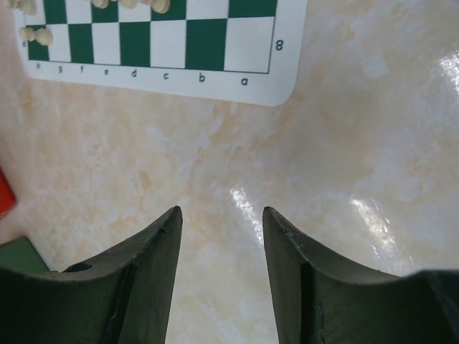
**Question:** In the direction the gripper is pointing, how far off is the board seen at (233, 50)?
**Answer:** 12.4 cm ahead.

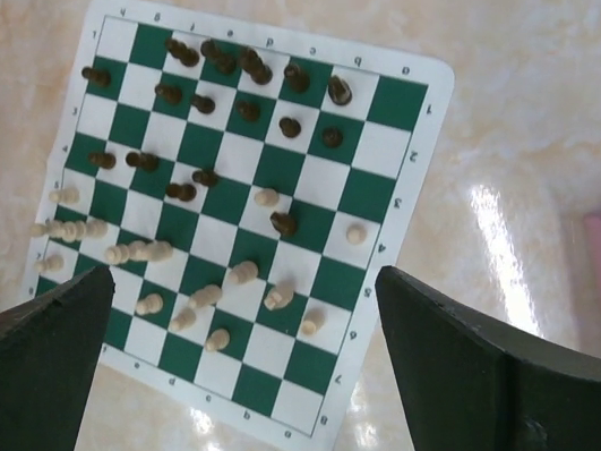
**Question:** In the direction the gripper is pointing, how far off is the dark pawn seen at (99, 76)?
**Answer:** 27.3 cm ahead.

